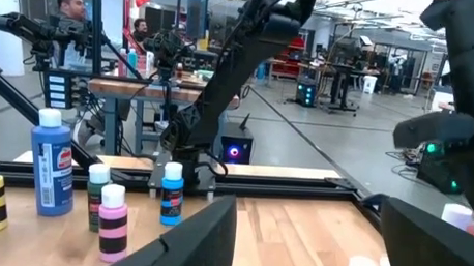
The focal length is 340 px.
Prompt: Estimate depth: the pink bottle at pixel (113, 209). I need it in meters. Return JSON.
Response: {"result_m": 0.422}

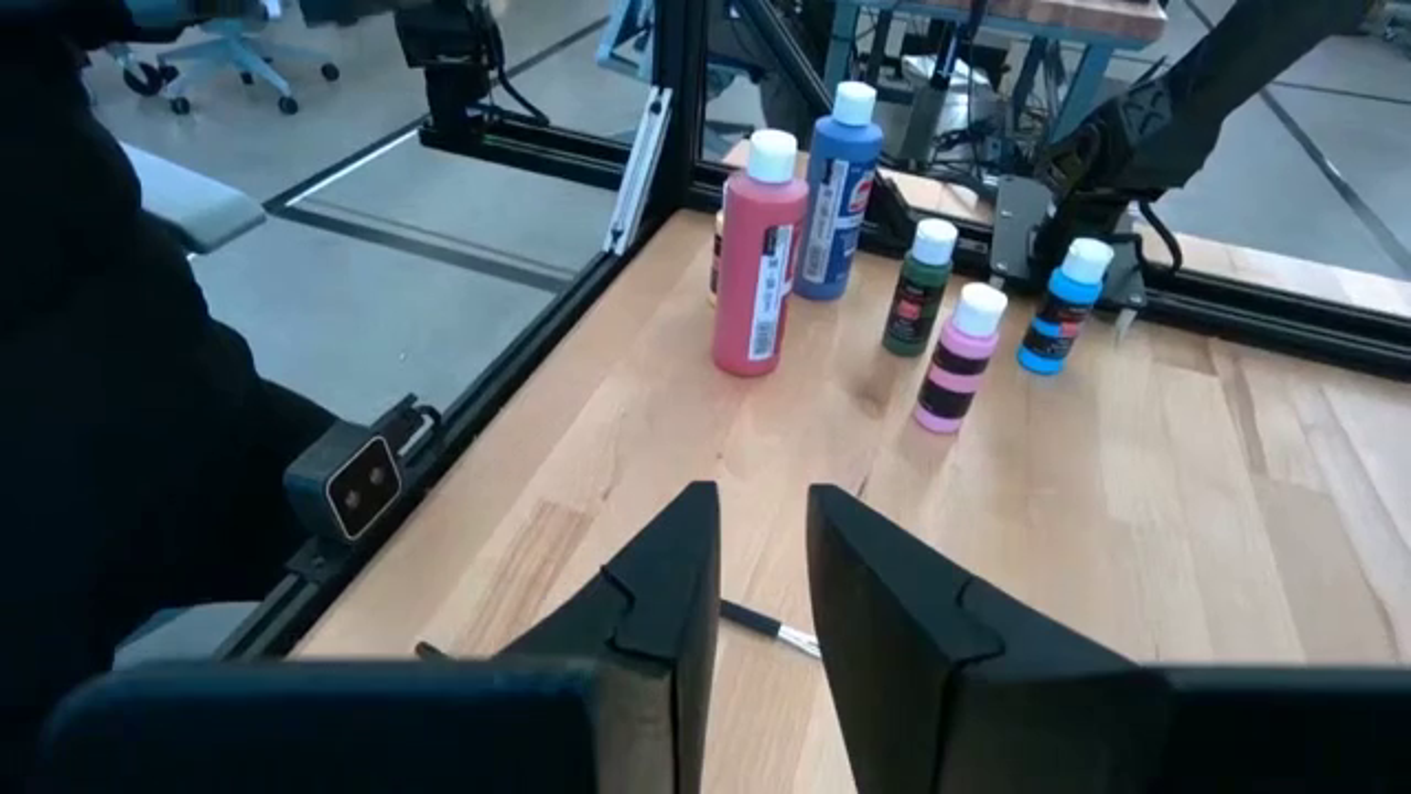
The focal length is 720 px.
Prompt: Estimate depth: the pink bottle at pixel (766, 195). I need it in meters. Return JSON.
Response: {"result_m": 0.421}

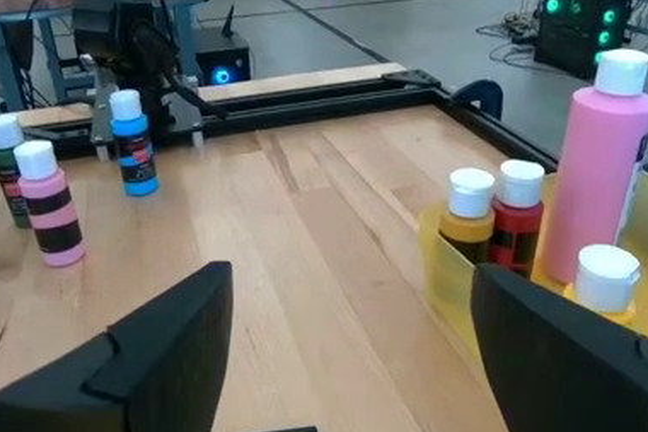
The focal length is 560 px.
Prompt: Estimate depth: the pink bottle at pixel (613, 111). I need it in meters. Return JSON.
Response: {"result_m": 0.332}

